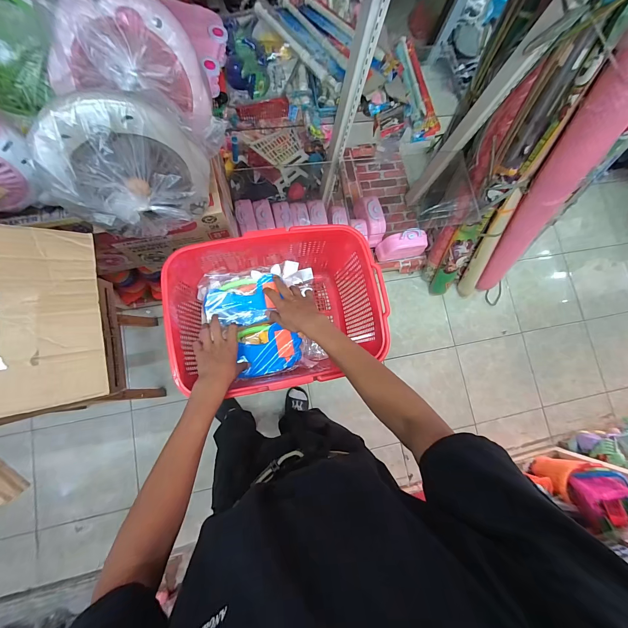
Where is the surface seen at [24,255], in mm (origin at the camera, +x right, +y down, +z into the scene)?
(-399, -81, 394)

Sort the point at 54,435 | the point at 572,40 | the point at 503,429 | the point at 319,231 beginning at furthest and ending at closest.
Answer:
1. the point at 503,429
2. the point at 54,435
3. the point at 572,40
4. the point at 319,231

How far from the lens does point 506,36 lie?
34.12 inches

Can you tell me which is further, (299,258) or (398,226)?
(398,226)

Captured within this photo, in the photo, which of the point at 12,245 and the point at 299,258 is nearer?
the point at 12,245

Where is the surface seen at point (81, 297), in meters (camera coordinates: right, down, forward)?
(-0.340, -0.025, 0.418)

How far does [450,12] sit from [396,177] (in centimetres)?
85.4

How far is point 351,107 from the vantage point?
809 millimetres

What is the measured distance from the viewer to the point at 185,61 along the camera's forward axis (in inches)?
20.54

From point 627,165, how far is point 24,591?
135.40 inches

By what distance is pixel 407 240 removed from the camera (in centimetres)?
124.9

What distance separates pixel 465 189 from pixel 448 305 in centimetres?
57.9

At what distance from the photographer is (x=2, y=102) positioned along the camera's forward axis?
1.784 ft

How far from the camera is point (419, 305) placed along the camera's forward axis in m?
1.48

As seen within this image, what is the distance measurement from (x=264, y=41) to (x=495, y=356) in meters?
1.60

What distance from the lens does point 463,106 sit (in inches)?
42.72

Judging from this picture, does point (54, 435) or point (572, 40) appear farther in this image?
point (54, 435)

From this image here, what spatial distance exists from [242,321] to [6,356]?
355 mm

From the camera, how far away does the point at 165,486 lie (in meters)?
0.35

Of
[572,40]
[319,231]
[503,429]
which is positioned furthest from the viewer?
[503,429]

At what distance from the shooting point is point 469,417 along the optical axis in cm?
139.8

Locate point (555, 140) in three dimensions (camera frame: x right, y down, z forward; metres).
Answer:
(0.745, -0.537, 0.884)

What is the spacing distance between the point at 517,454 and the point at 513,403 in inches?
9.27
